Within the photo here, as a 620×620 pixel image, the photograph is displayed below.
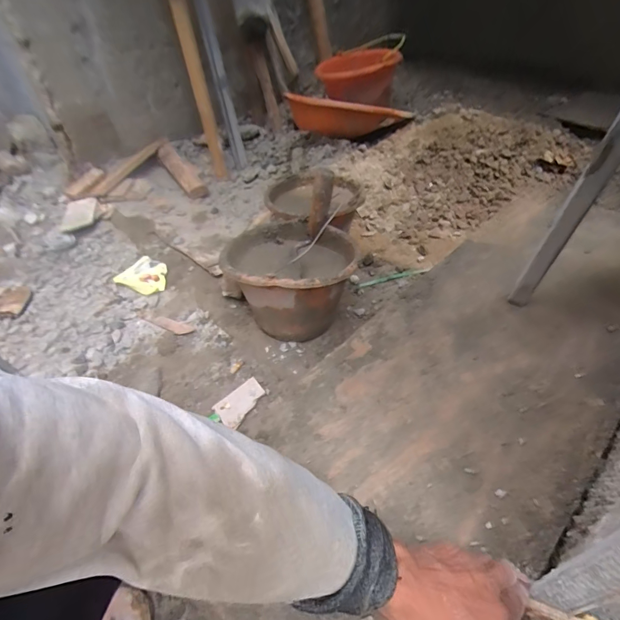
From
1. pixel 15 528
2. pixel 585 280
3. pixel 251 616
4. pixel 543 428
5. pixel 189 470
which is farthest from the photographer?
pixel 585 280

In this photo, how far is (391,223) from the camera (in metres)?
1.033

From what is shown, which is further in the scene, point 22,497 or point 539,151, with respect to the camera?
point 539,151

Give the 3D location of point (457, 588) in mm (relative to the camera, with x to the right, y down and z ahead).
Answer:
(123, 233, 307)

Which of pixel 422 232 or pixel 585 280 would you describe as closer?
pixel 585 280

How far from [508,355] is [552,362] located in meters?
0.061

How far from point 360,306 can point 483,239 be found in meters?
0.309

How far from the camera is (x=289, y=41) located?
1.527 meters

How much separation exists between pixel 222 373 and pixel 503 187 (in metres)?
0.942

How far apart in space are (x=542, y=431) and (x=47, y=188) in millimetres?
1568

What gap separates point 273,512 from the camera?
0.258 meters

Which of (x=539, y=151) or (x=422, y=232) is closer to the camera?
(x=422, y=232)

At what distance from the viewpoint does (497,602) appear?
0.301 metres

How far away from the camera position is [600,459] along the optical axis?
18.13 inches

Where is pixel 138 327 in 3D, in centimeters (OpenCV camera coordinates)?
(-38.5, 4.0, 82.6)

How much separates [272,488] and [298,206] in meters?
0.770

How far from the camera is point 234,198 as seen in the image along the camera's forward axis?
1170 mm

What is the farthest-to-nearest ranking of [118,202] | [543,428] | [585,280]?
[118,202], [585,280], [543,428]

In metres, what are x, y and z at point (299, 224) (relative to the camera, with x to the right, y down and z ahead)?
(-0.021, -0.177, 0.760)

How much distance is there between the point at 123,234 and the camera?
1086mm

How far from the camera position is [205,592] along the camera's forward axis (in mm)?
256

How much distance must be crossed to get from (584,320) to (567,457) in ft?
0.841

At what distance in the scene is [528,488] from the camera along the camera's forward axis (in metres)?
0.443
